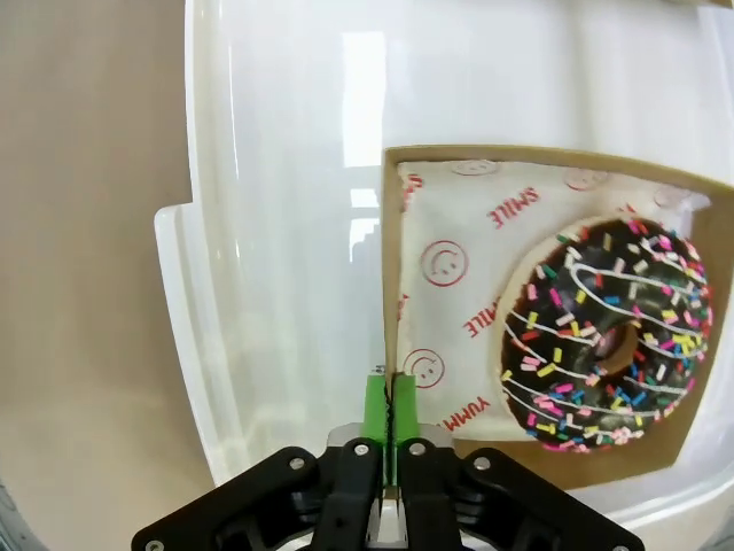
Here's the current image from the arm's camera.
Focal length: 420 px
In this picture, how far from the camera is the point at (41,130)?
6.1 inches.
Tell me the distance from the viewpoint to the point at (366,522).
3.1 inches.
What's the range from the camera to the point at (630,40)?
5.0 inches.
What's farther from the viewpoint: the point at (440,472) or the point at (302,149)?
The point at (302,149).
